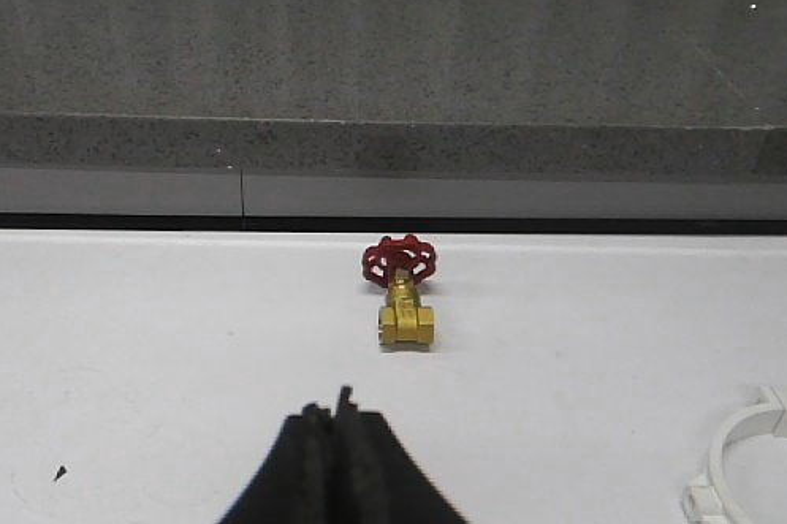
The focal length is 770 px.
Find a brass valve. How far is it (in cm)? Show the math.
Location: (396, 265)
Edge pixels: (399, 239), (399, 342)
Size in pixels = 342 - 239 = 103 px
Actual size ≈ 7.2 cm
Distance = focal length * actual size / size in pixels = 770 * 7.2 / 103 = 53.8 cm
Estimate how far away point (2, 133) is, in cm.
54.5
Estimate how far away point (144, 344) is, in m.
0.501
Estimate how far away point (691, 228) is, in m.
0.608
